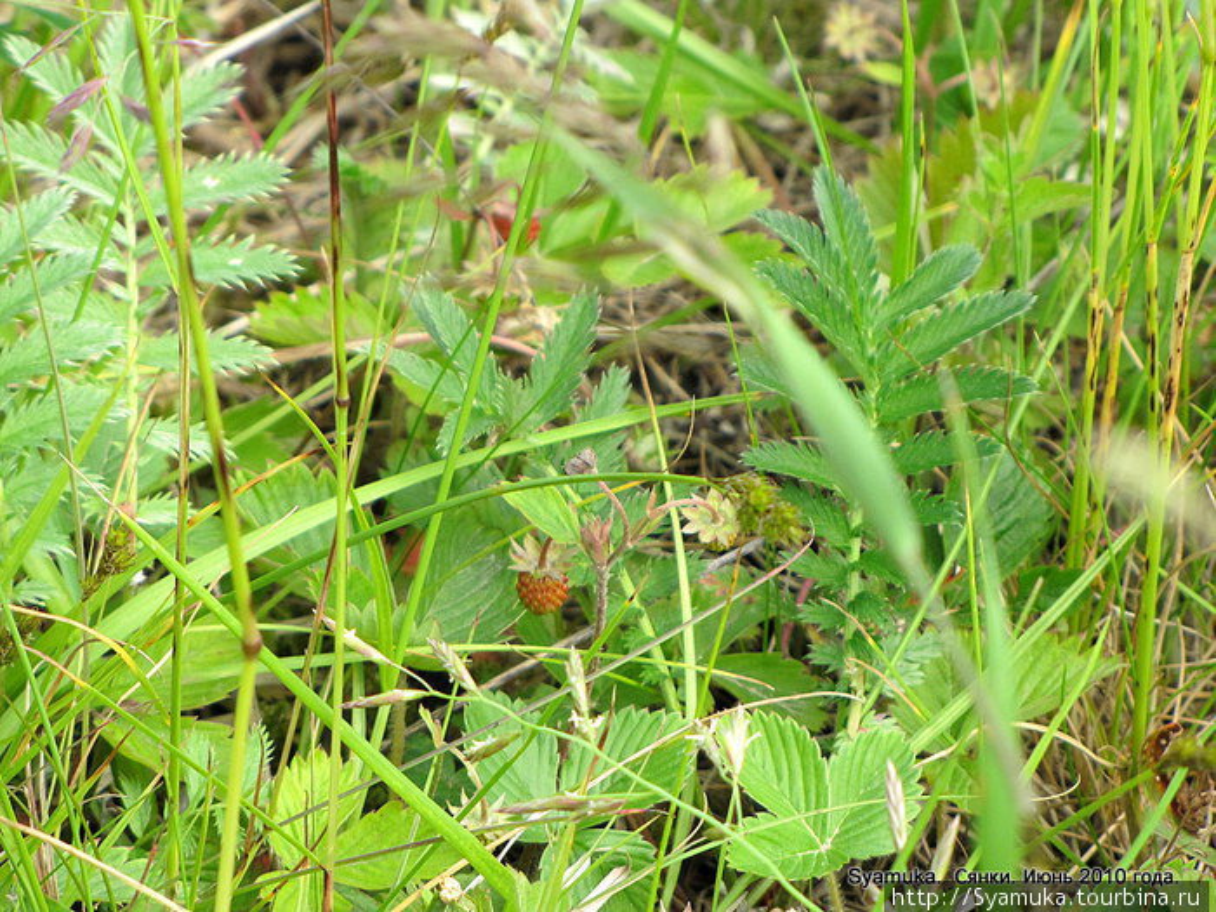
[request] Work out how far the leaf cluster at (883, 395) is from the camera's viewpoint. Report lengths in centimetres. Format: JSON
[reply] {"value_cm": 34.2}
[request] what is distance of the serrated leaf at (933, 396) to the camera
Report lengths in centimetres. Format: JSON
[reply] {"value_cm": 33.5}
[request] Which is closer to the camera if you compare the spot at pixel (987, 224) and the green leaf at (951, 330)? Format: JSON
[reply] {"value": "green leaf at (951, 330)"}
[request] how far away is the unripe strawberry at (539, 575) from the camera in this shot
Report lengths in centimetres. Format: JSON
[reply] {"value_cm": 35.1}
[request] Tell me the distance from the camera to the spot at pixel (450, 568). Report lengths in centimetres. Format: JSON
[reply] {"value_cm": 37.5}
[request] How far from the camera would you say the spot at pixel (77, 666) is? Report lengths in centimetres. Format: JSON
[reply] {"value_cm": 33.7}
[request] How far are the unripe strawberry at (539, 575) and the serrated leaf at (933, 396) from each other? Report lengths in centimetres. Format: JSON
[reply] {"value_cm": 8.8}
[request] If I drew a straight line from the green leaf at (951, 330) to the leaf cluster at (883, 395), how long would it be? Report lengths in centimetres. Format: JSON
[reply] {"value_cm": 1.9}
